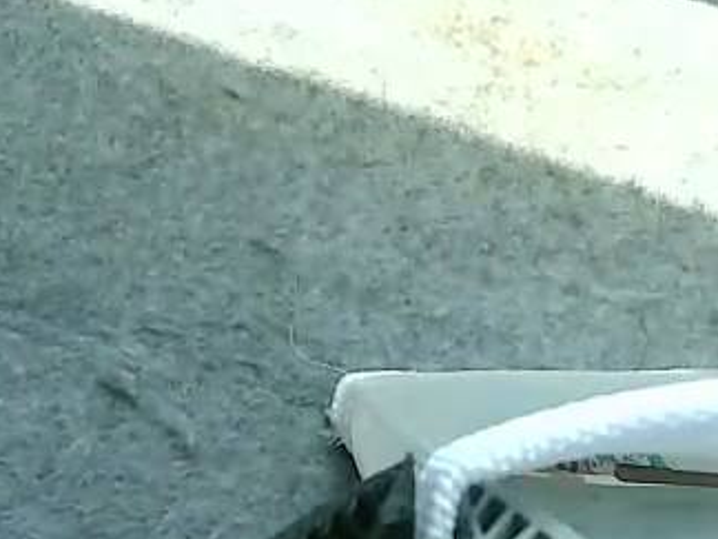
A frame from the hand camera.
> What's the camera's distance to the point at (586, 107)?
35.1 cm.
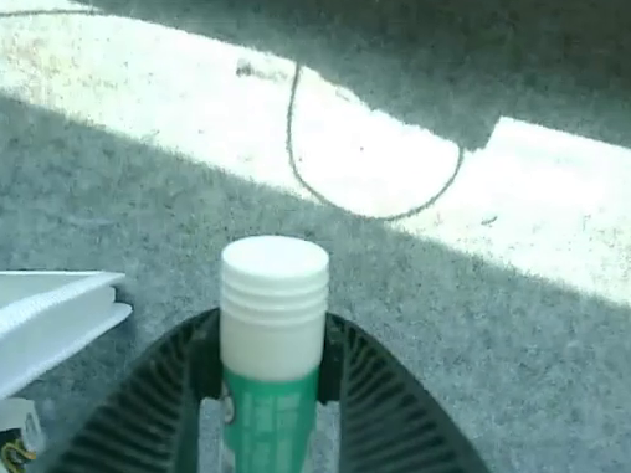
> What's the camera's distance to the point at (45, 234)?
28.4 cm.
